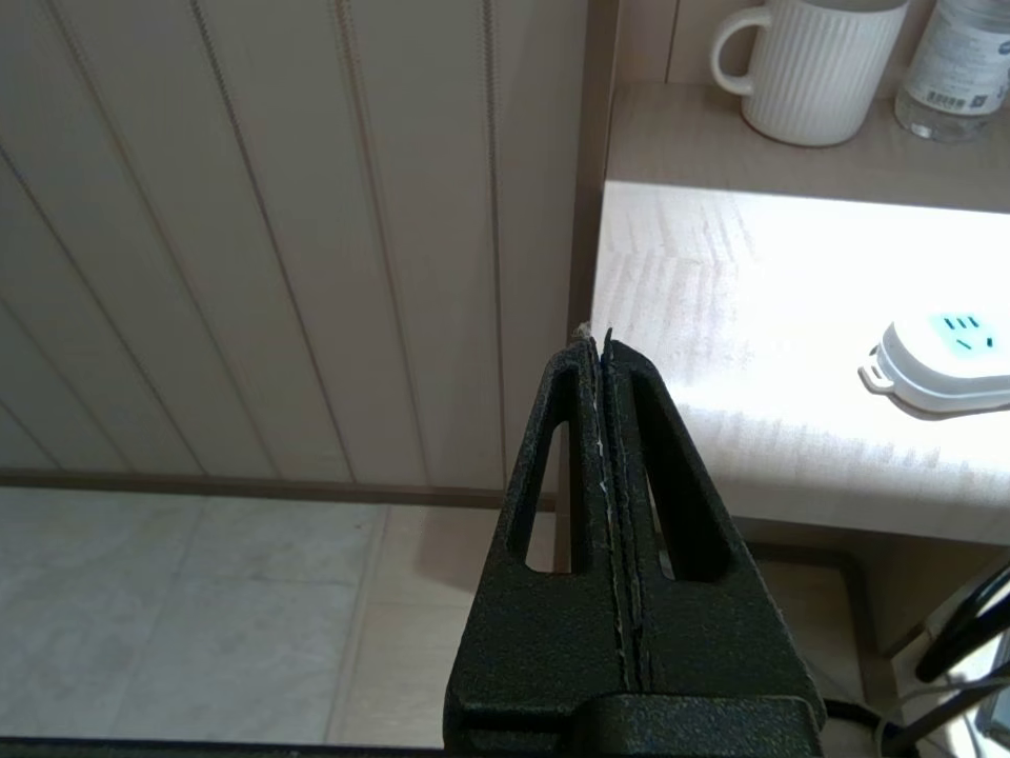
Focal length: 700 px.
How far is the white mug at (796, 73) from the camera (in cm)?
44.7
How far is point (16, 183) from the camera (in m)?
0.710
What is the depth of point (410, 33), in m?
0.568
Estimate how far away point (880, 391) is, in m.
0.340
